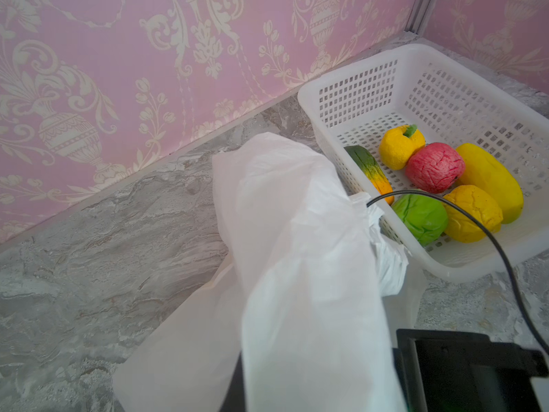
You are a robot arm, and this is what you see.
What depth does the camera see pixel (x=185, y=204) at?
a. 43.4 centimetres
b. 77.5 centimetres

a

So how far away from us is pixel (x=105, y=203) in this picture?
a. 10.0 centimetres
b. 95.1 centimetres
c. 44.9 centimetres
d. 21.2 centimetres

c

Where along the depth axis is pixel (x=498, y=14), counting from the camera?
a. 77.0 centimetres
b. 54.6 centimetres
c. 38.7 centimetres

b

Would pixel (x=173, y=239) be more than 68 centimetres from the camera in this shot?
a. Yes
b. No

b

